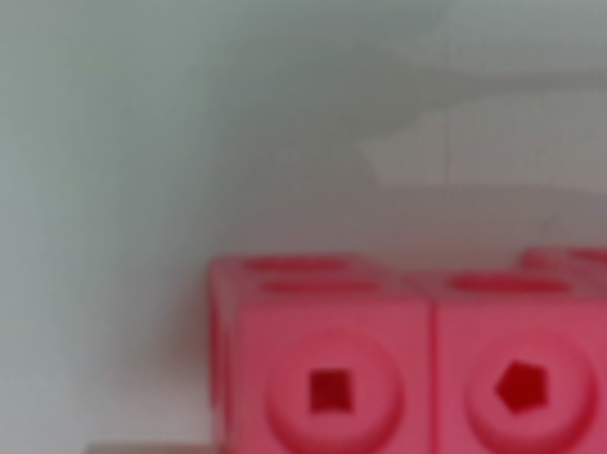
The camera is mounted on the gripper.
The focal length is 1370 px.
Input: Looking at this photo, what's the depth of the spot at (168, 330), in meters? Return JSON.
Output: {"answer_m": 0.172}
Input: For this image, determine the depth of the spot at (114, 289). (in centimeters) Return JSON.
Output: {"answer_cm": 17.1}
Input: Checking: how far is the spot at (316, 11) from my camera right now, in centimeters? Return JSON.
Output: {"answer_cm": 17.1}
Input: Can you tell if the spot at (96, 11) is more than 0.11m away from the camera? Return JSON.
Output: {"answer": true}
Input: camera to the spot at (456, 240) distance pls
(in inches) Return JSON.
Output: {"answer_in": 6.9}
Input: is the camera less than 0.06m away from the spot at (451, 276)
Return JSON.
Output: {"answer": false}
